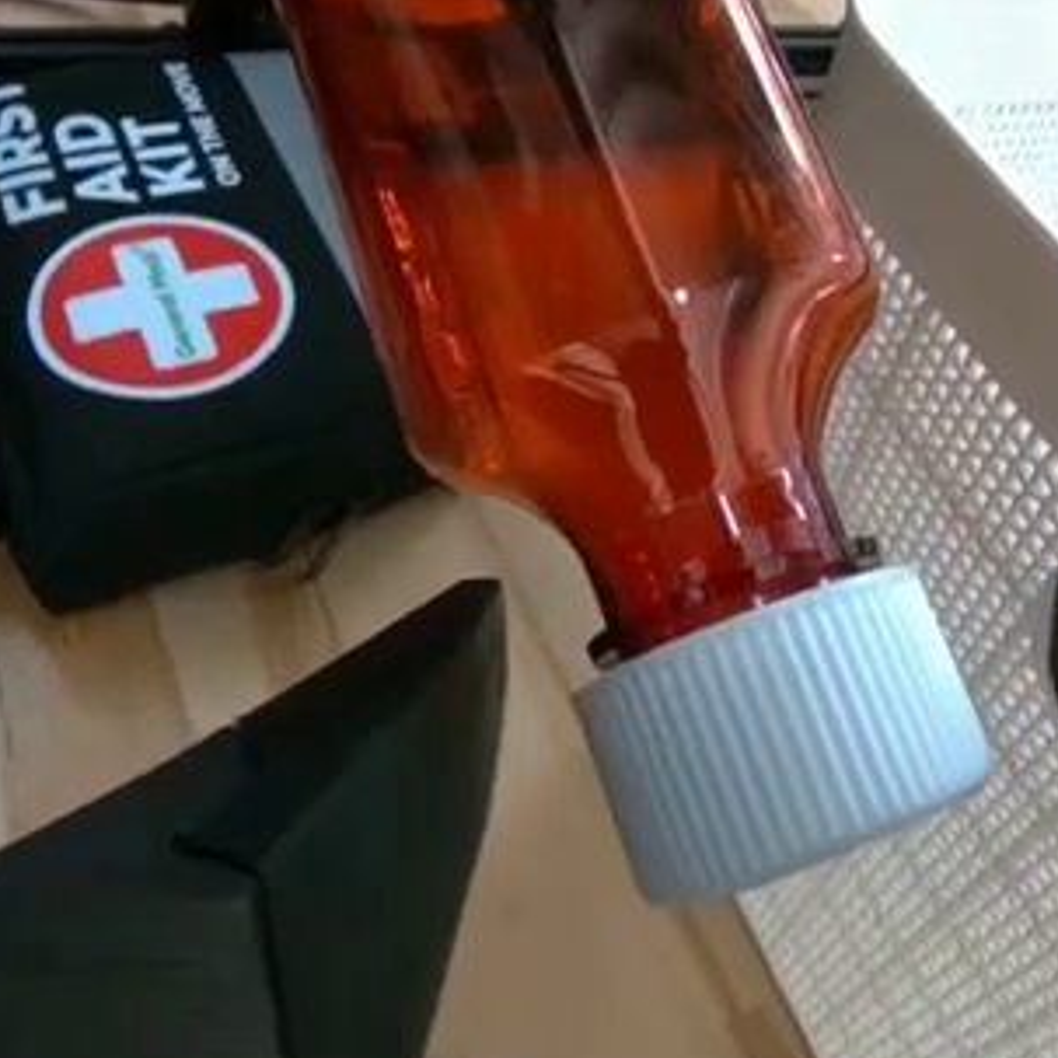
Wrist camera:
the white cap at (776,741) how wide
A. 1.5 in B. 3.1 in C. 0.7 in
C
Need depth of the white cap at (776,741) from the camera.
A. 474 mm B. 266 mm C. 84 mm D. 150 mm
C
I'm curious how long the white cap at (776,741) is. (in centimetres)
2.9 cm
